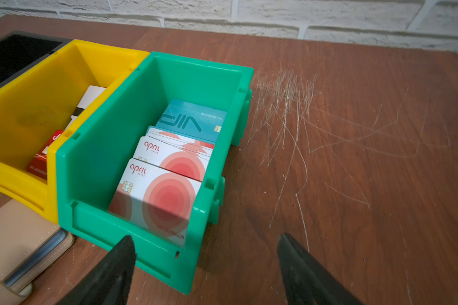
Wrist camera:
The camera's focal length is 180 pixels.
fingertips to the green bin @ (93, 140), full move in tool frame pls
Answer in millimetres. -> 95 millimetres left / 25 millimetres up / 68 millimetres forward
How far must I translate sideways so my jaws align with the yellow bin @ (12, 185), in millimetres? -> 174 millimetres left
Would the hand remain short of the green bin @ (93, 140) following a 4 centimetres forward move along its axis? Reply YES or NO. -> YES
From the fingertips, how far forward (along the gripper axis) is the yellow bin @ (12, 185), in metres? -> roughly 0.060 metres
